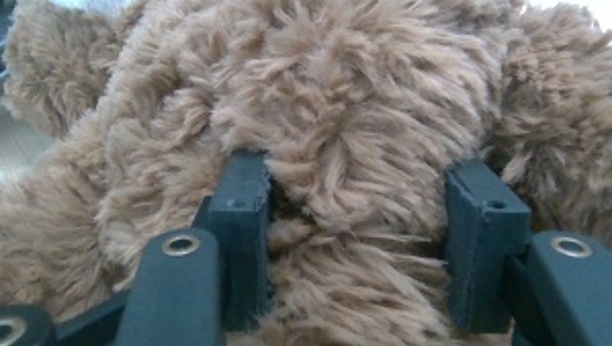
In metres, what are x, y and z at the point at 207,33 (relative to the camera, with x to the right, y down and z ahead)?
(-0.024, -0.034, 0.108)

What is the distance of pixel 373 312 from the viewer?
3.32 inches

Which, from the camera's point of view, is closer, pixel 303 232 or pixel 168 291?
pixel 168 291

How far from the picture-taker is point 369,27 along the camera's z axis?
0.312ft

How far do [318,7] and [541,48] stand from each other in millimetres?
56

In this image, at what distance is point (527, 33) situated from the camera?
0.112 meters

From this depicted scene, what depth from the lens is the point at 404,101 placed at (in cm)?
9.1

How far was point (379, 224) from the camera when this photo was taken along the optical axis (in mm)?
91

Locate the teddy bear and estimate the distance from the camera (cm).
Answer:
[338, 56], 9.2 cm

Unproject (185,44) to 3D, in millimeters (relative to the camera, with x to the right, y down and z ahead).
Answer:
(-31, -33, 111)

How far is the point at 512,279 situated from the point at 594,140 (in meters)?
0.041

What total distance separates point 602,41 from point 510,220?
0.063 metres

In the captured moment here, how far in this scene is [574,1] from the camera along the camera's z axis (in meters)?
0.289

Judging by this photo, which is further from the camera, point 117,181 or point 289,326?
point 117,181

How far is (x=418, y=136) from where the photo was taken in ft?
0.298

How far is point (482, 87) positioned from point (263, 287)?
6.1cm

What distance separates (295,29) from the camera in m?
0.098

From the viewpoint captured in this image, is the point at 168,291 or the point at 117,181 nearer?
the point at 168,291
